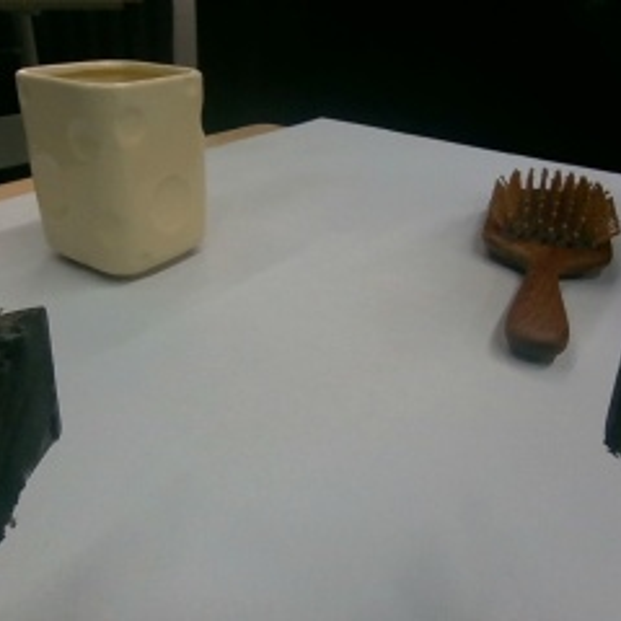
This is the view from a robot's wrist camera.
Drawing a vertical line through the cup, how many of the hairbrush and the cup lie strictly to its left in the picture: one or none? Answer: none
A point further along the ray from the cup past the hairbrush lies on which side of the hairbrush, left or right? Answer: right
